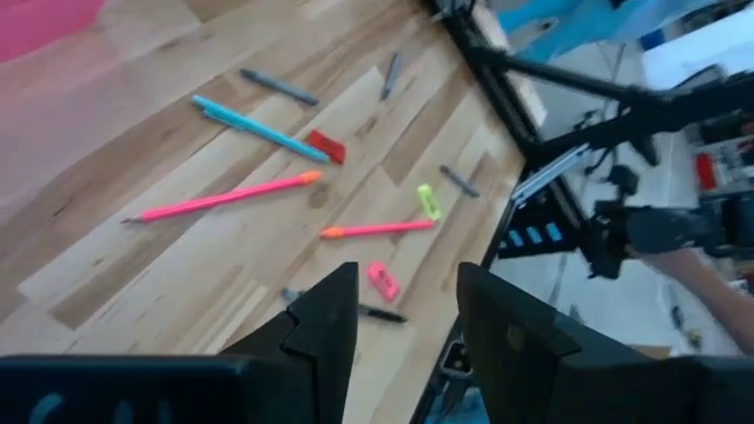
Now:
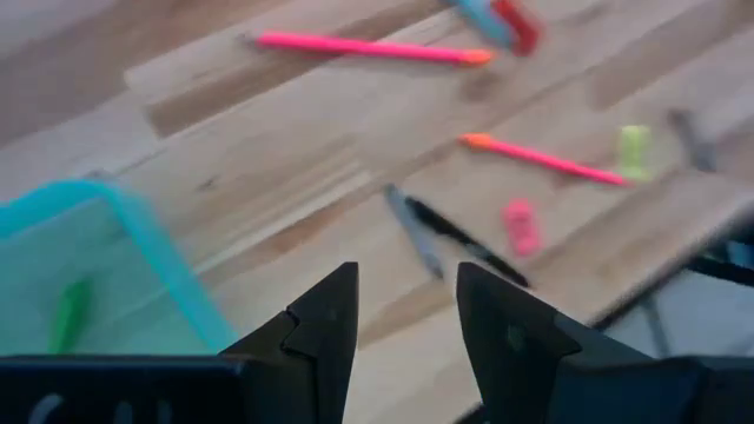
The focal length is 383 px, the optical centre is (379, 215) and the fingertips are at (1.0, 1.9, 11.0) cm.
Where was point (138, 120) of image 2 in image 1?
[45, 322]
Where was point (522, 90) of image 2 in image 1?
[346, 187]
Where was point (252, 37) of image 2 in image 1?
[134, 218]
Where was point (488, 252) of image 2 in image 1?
[368, 308]
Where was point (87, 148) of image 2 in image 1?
out of view
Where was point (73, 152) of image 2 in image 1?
out of view
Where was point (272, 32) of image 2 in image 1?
[150, 209]
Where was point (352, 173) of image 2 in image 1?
[252, 290]
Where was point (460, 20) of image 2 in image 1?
[289, 155]
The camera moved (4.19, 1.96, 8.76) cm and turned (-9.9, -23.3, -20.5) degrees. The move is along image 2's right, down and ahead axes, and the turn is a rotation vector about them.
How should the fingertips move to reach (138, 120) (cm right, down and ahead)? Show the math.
In image 1: (45, 322)
Lens distortion: small
Corrected for the turn = (45, 322) rotated by (9.9, 23.3, 20.5) degrees = (254, 167)
Shift in x = 254 - 138 = 116 px
Pixels from centre = 254 - 379 = -125 px
Depth = (focal length * move right - pixels from centre * move ahead) / shift = (383 * 4.19 - (-125) * 8.76) / 116 = (1604.77 - (-1095)) / 116 = 2699.77 / 116 = 23.3 cm
Right of the camera ≈ -14.9 cm
Down from the camera ≈ -5.8 cm
Offset = (right, down, depth) - fingertips = (-14.9, -5.8, 23.3) - (1.0, 1.9, 11.0) = (-15.9, -7.7, 12.3) cm
Between the fingers? no
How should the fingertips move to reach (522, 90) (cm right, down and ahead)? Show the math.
In image 1: (346, 187)
Lens distortion: small
Corrected for the turn = (346, 187) rotated by (9.9, 23.3, 20.5) degrees = (531, 135)
Shift in y = 135 - 90 = 45 px
Pixels from centre = 135 - 215 = -80 px
Depth = (focal length * move down - pixels from centre * move ahead) / shift = (383 * 1.96 - (-80) * 8.76) / 45 = (750.68 - (-700.8)) / 45 = 1451.48 / 45 = 32.3 cm
Right of the camera = (x - centre x) * depth / focal length = (522 - 379) * 32.3 / 383 = 12.1 cm
Down from the camera = (y - centre y) * depth / focal length = (90 - 215) * 32.3 / 383 = -10.5 cm
Offset = (right, down, depth) - fingertips = (12.1, -10.5, 32.3) - (1.0, 1.9, 11.0) = (11.1, -12.4, 21.3) cm
Between the fingers? no
